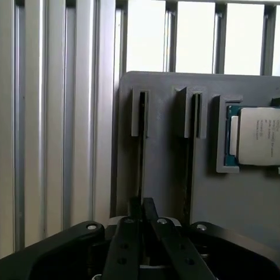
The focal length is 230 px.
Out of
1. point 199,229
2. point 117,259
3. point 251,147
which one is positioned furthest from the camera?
point 251,147

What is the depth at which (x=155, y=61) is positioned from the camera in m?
0.187

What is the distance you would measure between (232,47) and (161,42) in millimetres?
59

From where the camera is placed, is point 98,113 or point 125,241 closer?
point 125,241

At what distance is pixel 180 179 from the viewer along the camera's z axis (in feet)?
0.605

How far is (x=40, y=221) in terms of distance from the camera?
0.600ft

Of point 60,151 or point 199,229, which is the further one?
point 60,151

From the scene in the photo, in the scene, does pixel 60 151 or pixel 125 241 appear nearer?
pixel 125 241

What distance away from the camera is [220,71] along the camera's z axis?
194mm

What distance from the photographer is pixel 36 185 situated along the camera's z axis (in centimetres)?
18.2

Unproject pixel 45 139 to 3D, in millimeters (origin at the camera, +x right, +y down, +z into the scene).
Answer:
(-78, 0, 183)

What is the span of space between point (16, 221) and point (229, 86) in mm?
206

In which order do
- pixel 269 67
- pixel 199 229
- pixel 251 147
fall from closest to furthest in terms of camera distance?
pixel 199 229 → pixel 251 147 → pixel 269 67

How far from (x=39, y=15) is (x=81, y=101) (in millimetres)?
76

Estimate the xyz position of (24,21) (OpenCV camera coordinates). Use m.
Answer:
(-0.094, -0.097, 0.180)

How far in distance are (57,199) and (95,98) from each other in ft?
0.293

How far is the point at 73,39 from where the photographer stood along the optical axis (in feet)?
0.602

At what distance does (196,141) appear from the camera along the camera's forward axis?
0.604ft

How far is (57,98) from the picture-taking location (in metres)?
0.182

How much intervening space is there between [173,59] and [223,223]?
13.9 cm

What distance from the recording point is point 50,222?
18.4 centimetres

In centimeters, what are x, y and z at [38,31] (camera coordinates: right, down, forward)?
(-8.2, -8.8, 17.9)

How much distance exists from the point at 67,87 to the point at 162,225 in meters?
0.132
